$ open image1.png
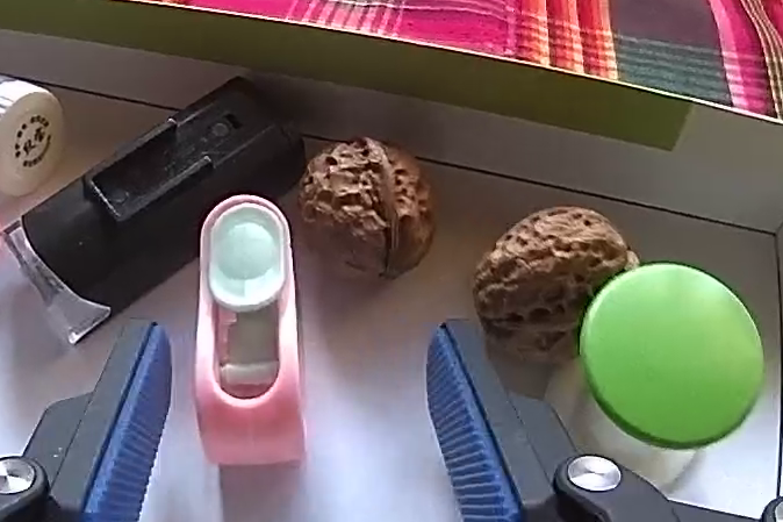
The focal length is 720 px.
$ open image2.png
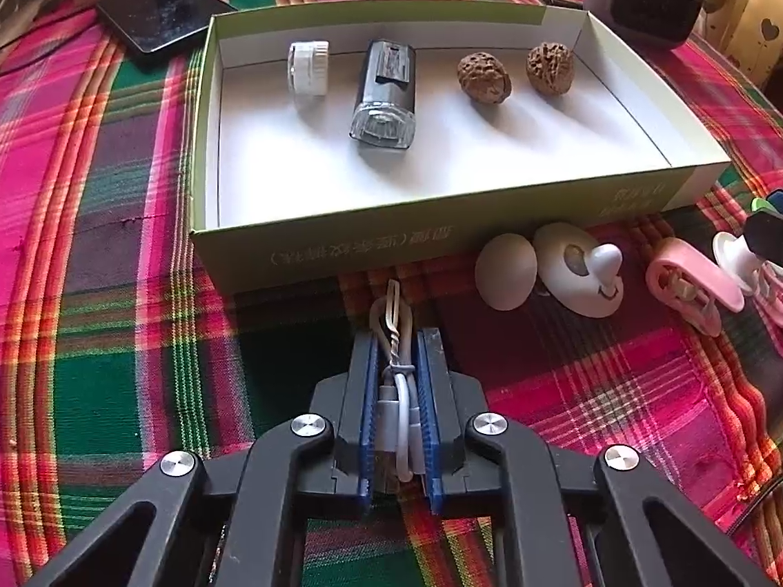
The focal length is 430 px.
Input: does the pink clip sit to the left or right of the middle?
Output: right
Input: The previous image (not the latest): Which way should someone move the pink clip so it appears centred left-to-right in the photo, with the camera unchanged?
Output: right
